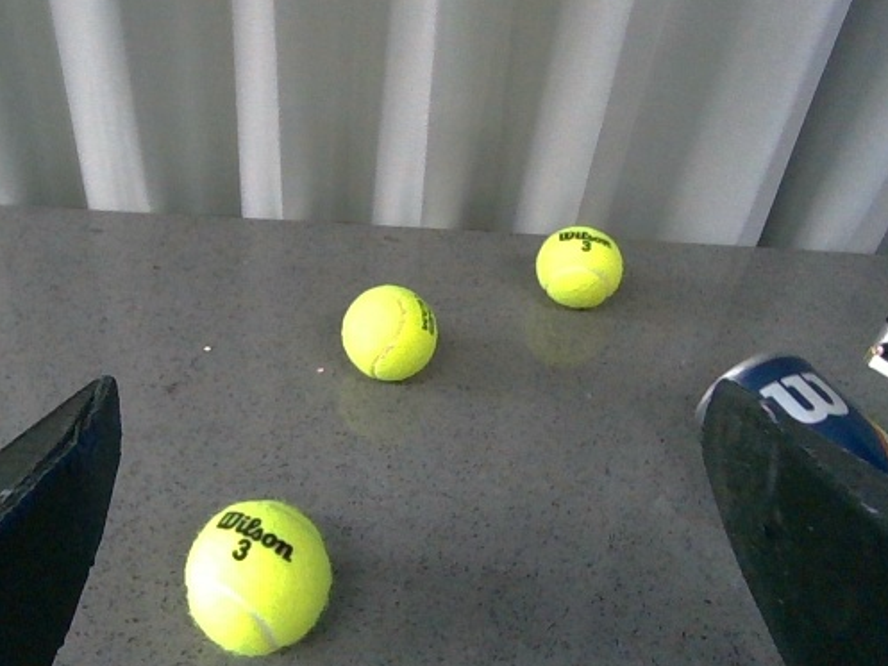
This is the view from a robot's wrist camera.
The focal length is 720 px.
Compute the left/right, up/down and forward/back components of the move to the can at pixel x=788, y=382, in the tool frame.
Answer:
Right by 7.8 inches / down by 5.7 inches / forward by 6.9 inches.
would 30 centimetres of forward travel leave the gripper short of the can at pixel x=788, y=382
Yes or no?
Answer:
No.
